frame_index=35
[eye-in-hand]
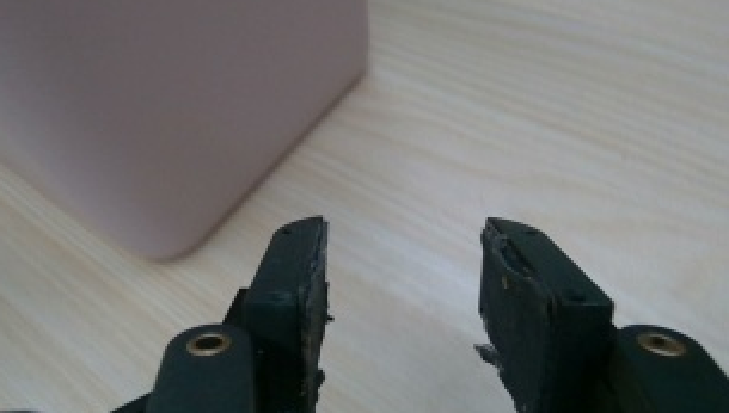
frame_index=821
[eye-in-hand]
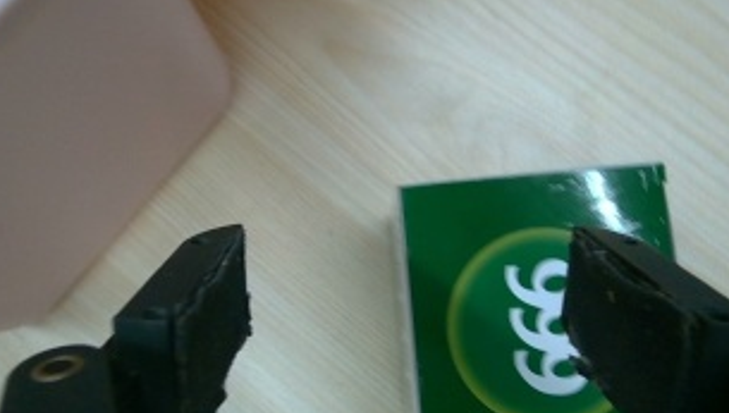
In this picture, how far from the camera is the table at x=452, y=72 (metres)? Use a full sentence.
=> In camera coordinates, the table at x=452, y=72 has a depth of 0.230 metres.
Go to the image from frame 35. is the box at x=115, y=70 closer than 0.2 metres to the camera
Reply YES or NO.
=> YES
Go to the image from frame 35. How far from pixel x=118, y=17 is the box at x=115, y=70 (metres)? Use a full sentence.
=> The distance from the box at x=115, y=70 to pixel x=118, y=17 is 0.014 metres.
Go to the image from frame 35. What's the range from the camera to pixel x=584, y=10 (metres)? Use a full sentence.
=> Judging by eye, pixel x=584, y=10 is 0.268 metres from the camera.
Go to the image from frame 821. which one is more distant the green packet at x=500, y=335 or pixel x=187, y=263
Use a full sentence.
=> Given the green packet at x=500, y=335 and pixel x=187, y=263, the farther one from the lens is the green packet at x=500, y=335.
